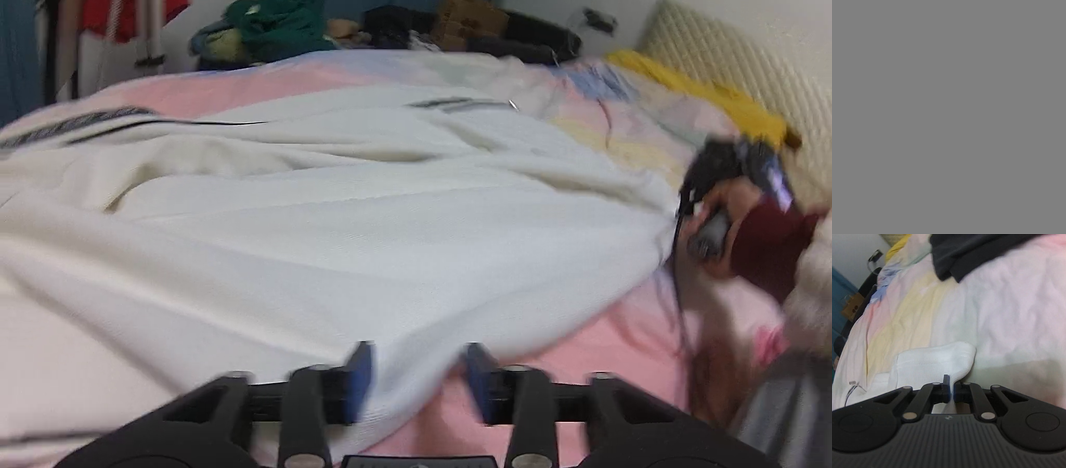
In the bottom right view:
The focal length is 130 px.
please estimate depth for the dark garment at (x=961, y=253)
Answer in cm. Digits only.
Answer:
23.3
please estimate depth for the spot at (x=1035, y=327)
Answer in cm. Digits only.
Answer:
12.4
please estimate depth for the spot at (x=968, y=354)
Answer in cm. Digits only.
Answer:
13.8
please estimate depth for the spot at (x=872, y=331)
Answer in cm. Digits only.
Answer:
38.8
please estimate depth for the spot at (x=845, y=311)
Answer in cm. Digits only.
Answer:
113.0
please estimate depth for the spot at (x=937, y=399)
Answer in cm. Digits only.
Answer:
9.0
